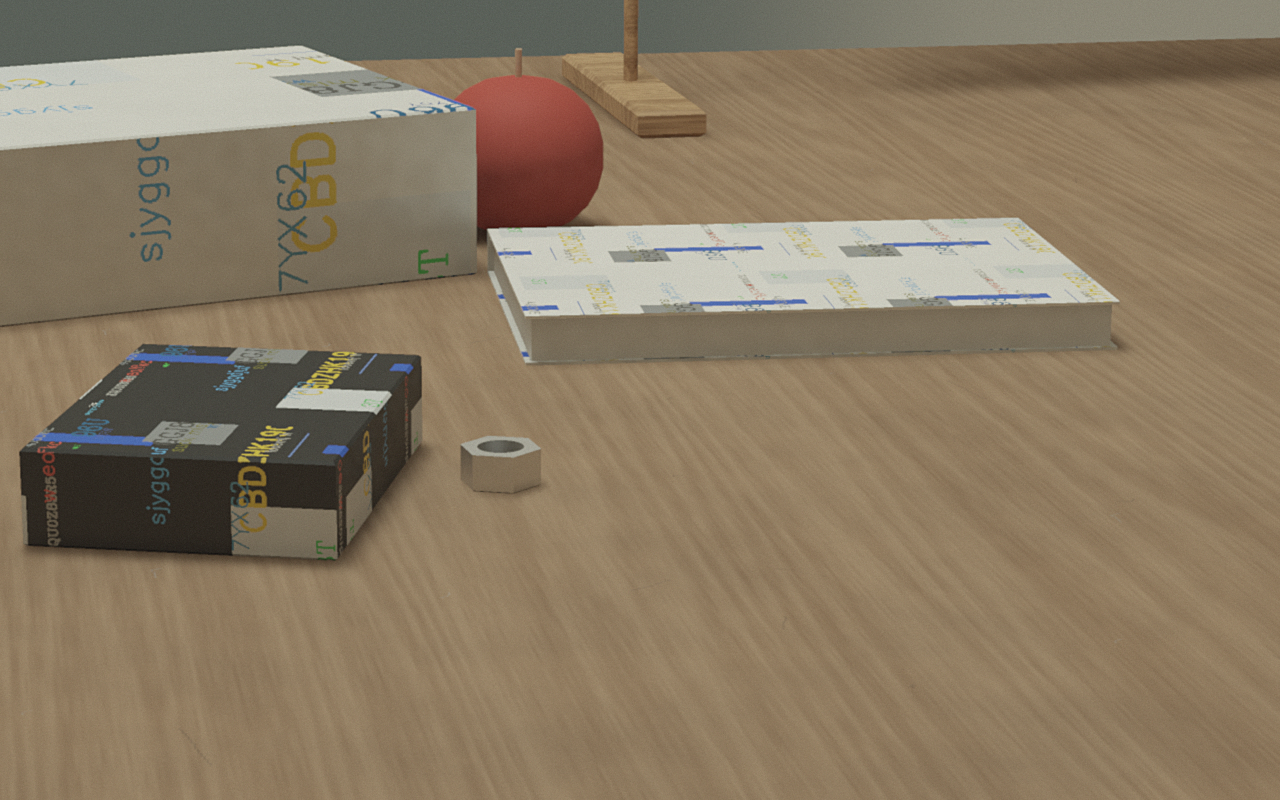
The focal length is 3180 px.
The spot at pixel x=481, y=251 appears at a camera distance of 114 cm.
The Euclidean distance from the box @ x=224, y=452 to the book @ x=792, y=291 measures 27 cm.
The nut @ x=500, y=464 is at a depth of 85 cm.
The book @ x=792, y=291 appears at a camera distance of 101 cm.
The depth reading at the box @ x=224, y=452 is 79 cm.
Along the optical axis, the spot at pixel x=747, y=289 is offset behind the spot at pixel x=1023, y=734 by 33 cm.
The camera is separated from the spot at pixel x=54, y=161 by 102 cm.
